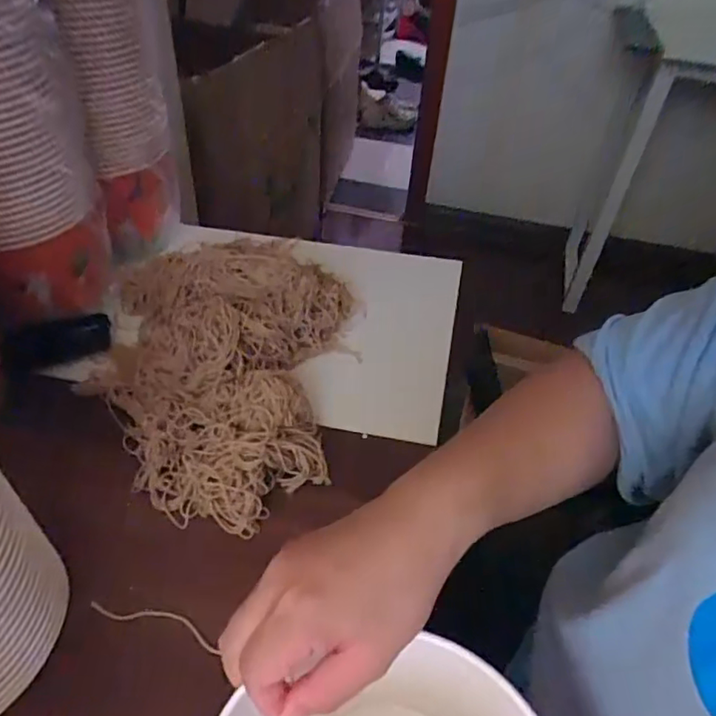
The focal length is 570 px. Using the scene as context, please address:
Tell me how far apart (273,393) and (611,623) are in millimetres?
334

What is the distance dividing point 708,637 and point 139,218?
29.80 inches

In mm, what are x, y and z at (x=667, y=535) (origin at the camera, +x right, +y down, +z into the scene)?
(139, 80, 255)

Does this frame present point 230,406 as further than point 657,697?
Yes

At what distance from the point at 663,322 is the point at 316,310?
1.331 feet

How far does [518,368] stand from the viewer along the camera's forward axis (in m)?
0.751

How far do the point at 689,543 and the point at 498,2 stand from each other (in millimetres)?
503

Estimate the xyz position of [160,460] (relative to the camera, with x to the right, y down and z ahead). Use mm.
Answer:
(-180, 93, 517)

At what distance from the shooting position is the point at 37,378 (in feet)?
1.950

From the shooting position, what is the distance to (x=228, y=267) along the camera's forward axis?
0.633 m

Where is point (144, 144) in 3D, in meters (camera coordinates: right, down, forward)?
(-0.296, -0.296, 0.788)

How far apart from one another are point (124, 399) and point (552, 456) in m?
0.423

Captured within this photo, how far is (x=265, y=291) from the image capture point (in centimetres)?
63.5

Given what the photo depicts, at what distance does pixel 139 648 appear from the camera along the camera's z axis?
41.7 centimetres

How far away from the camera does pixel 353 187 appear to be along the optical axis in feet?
7.524

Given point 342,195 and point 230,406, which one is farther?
point 342,195

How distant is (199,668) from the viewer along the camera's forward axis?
0.403 meters

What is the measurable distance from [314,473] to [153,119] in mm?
522

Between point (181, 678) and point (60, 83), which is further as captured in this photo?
point (60, 83)

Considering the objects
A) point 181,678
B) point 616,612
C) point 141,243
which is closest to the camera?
point 616,612

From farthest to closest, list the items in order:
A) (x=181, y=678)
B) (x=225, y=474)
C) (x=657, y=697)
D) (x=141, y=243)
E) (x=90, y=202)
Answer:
(x=141, y=243), (x=90, y=202), (x=225, y=474), (x=181, y=678), (x=657, y=697)

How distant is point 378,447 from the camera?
0.569 metres

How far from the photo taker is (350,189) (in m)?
2.270
